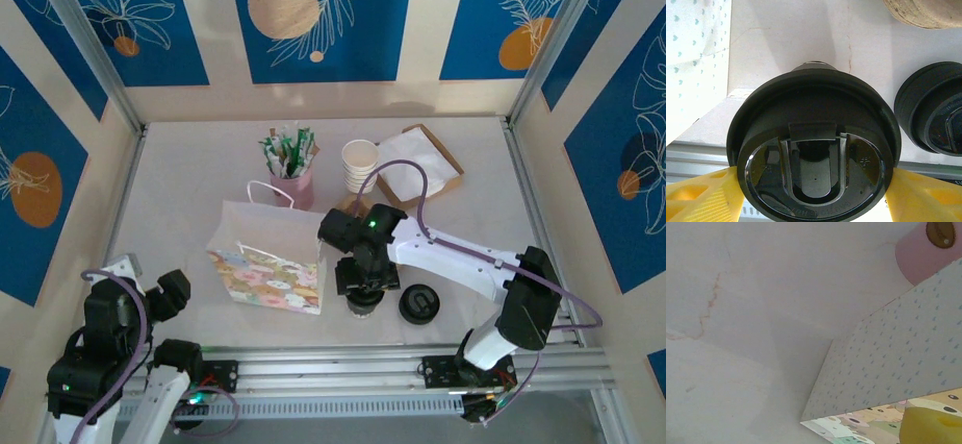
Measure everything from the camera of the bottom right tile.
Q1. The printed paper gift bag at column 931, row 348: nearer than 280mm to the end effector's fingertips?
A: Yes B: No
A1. A

